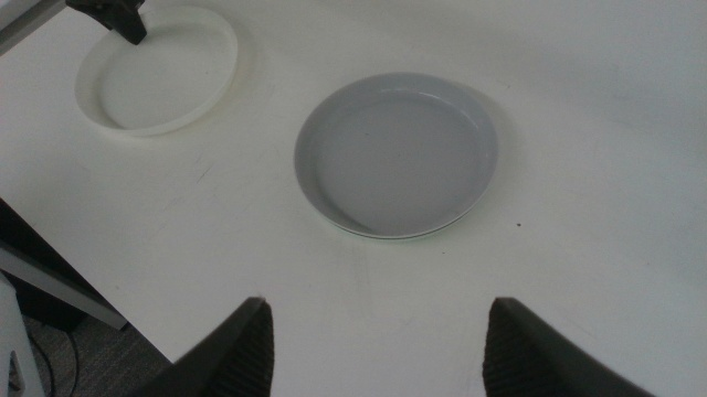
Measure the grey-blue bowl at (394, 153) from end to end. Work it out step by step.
Physical size: about 18.4 cm
Edges: (295, 155), (497, 155)
Size in pixels = 497 - 295 = 202 px
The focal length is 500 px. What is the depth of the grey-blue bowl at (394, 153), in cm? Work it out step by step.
Depth = focal length * physical size / size in pixels = 500 * 18.4 / 202 = 45.5 cm
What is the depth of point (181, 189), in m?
0.486
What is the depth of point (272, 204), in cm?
46.3
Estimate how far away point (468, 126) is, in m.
0.472
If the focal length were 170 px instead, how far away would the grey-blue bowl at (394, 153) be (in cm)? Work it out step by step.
Depth = focal length * physical size / size in pixels = 170 * 18.4 / 202 = 15.5 cm
